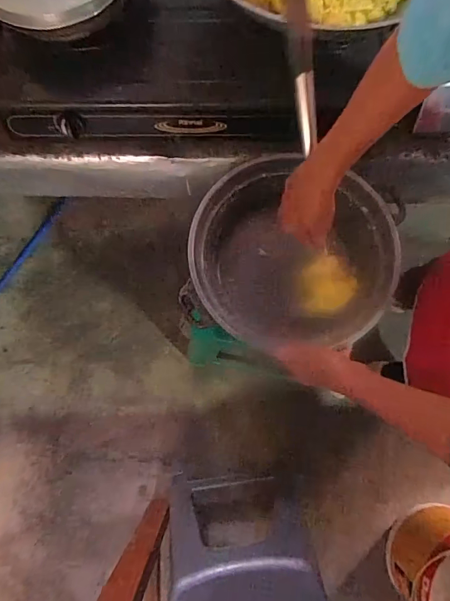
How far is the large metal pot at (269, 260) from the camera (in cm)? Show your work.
Opposite edges: (187, 250), (400, 250)
Actual span ≈ 35.5 cm
Span in the image = 400 - 187 = 213 px
Focal length ≈ 390 px
Depth = focal length · actual span / span in the image = 390 · 35.5 / 213 = 65.0 cm
